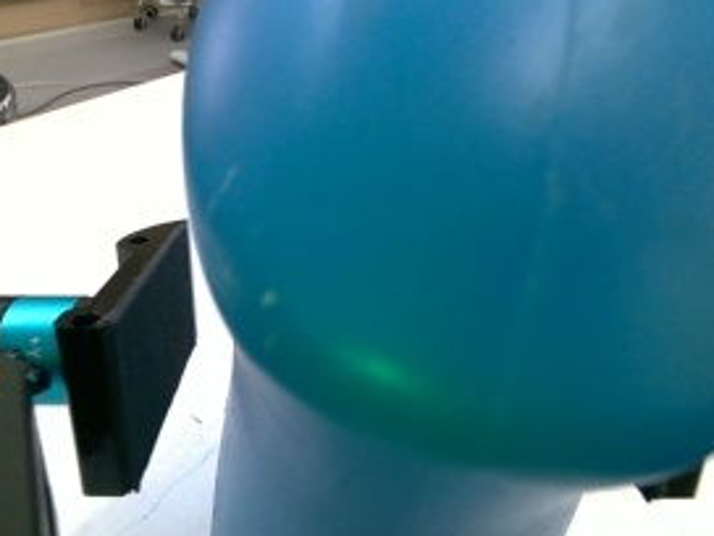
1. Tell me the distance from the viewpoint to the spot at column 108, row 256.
25.0 cm
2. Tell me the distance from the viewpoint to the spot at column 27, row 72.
190.4 cm
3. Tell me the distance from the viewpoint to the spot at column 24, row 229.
25.6 cm
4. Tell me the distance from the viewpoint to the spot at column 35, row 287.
22.7 cm
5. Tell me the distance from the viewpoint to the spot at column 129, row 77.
198.1 cm
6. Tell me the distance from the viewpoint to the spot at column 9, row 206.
26.8 cm
